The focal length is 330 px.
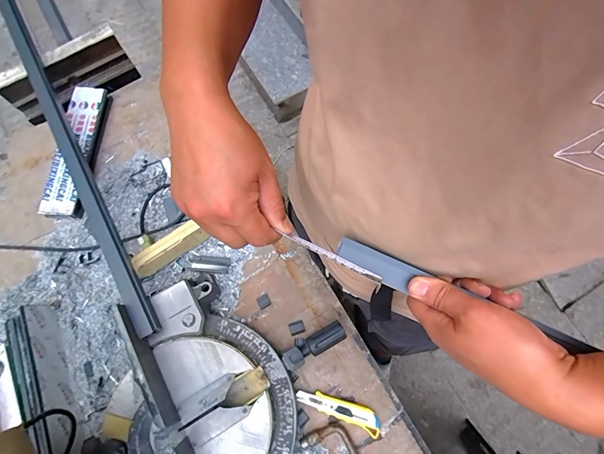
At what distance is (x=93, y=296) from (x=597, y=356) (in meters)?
0.824

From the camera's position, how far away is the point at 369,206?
307 mm

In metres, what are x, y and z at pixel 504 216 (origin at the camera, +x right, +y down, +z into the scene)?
(0.140, -0.007, 0.223)

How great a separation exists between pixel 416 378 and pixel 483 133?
130.0cm

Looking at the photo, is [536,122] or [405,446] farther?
[405,446]

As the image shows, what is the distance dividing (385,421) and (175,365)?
41.1cm

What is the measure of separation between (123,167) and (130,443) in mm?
585

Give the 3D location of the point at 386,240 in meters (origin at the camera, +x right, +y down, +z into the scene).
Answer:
(0.084, 0.013, 0.324)

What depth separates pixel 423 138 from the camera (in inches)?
9.64

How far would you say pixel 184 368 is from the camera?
602 millimetres

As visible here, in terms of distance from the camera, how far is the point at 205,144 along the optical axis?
0.280 m

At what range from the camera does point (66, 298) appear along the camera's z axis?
71.6cm

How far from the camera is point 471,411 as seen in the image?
1232 millimetres

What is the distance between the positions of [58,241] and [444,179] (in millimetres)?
835

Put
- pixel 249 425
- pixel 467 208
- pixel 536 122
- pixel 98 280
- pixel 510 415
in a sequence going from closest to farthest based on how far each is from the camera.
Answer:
1. pixel 536 122
2. pixel 467 208
3. pixel 249 425
4. pixel 98 280
5. pixel 510 415

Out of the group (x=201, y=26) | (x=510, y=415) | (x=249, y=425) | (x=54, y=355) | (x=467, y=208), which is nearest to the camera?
(x=467, y=208)

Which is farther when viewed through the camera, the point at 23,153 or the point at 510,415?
the point at 510,415

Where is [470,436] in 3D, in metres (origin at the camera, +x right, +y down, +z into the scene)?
(0.609, 0.753, 1.167)

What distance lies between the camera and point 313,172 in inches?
14.04

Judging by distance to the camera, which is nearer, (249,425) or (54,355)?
(249,425)

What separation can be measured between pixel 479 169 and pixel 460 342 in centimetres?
14.8

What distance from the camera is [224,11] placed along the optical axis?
0.311 metres

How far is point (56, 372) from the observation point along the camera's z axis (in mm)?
651
